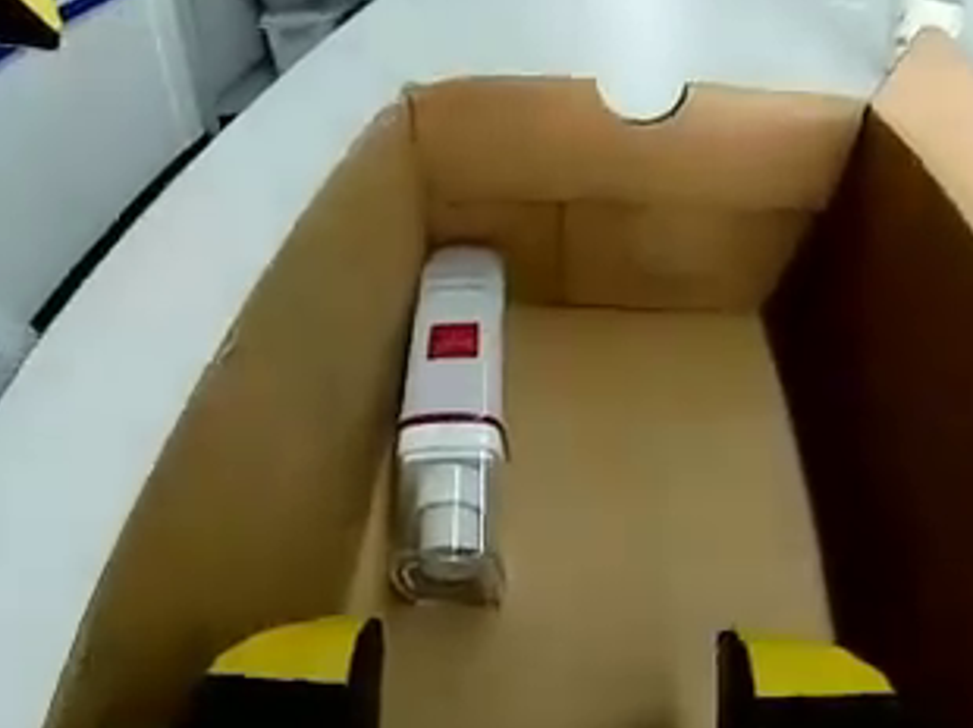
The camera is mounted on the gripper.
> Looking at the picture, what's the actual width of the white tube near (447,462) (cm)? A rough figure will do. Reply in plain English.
The width across the white tube near (447,462) works out to 3 cm.
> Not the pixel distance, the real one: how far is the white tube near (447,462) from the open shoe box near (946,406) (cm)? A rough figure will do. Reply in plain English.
Taking depth into account, the white tube near (447,462) and the open shoe box near (946,406) are 12 cm apart.
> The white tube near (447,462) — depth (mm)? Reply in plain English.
In camera coordinates, the white tube near (447,462) has a depth of 161 mm.
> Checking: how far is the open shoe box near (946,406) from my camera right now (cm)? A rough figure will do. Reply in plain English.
Along the camera's viewing axis, the open shoe box near (946,406) is 14 cm out.
